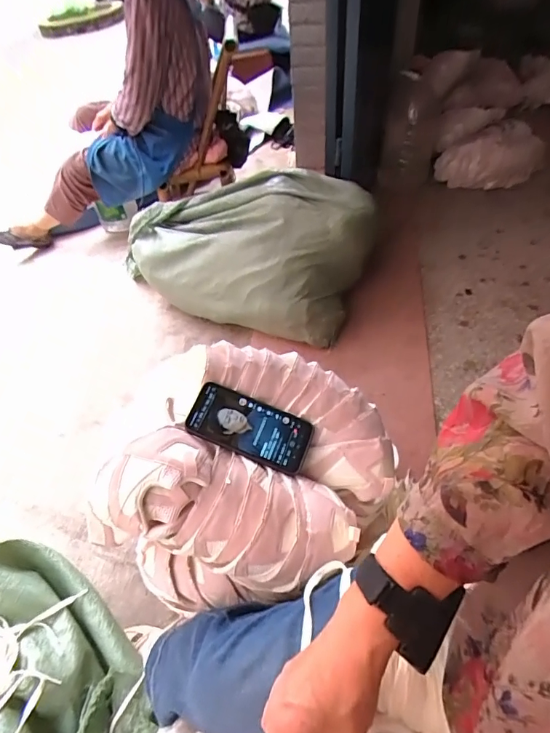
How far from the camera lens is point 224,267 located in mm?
1212

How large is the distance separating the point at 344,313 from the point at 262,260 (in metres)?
0.290

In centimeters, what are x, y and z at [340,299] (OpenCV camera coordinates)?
(19.2, -19.4, 124.6)

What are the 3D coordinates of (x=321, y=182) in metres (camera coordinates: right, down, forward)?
(0.133, -0.532, 1.234)

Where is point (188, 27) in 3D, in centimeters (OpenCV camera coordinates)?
(-27.3, -106.4, 134.4)

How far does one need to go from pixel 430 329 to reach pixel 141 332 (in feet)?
2.999

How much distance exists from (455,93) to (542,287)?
1.355m

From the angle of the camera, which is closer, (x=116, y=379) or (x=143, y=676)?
(x=143, y=676)

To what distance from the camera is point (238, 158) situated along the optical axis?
177.2cm

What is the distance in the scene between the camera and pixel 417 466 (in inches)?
40.72

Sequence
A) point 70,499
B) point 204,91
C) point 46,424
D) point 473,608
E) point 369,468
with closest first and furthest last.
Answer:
point 473,608 → point 369,468 → point 70,499 → point 46,424 → point 204,91

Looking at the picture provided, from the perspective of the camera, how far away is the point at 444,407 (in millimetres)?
1107

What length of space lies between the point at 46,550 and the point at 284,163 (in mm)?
2161

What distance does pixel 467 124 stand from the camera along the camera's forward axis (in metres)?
2.057

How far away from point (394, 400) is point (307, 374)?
0.551 metres

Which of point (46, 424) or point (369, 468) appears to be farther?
point (46, 424)

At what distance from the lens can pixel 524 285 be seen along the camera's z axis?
1397 millimetres

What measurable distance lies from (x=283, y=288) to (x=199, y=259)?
0.276 m

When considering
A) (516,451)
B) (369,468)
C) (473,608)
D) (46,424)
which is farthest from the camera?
(46,424)

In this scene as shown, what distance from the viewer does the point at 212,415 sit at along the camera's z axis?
23.00 inches

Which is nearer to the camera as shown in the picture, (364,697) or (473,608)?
(364,697)

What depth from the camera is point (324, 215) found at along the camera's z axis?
3.831ft

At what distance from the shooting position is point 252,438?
578 mm
